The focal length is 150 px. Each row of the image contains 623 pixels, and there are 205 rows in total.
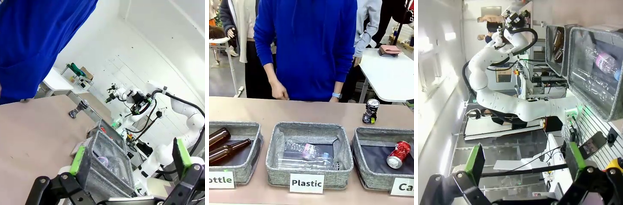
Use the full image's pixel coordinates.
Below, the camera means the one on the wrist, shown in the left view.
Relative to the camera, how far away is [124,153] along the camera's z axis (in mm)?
741

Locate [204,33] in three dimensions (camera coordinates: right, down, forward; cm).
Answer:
(158.3, -109.3, 188.4)

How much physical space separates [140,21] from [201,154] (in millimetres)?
3474

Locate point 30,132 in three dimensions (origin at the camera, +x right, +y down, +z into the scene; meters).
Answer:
(-0.237, 0.098, 0.467)

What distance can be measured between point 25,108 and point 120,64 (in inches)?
129.86

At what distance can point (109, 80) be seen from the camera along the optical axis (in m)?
3.654

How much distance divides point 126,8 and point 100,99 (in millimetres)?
2214

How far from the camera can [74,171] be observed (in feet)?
0.329

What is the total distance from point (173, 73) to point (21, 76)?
148.59 inches

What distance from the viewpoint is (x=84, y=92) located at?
2.414 m

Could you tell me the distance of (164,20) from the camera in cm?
244.6

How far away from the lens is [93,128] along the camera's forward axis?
854 millimetres

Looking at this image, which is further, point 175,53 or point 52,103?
point 175,53

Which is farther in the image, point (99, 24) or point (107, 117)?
point (99, 24)

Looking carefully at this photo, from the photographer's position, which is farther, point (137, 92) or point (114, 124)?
point (114, 124)

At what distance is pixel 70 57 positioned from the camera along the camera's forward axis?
3324mm

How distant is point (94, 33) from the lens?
11.000 feet
